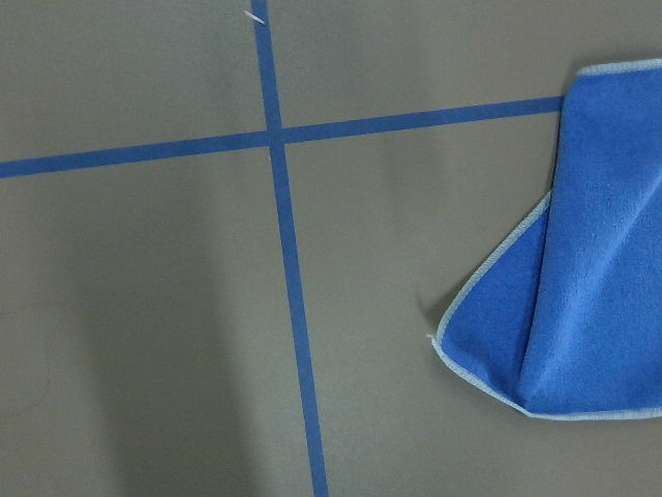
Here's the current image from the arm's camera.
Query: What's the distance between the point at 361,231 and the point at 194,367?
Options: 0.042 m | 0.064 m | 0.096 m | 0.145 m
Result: 0.145 m
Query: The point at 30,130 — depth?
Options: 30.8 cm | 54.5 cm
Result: 30.8 cm
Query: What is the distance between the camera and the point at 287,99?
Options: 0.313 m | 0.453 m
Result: 0.313 m
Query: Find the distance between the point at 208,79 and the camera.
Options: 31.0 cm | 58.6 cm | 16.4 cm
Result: 31.0 cm
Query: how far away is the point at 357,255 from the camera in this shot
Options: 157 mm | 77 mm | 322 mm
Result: 322 mm
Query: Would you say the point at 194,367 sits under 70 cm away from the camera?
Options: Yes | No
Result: Yes
